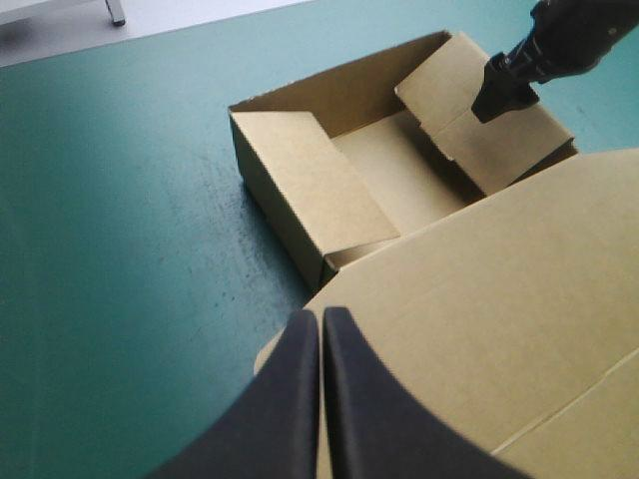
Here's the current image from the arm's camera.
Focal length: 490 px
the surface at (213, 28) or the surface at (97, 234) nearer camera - the surface at (97, 234)
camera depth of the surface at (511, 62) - 44 cm
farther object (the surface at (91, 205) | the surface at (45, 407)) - the surface at (91, 205)
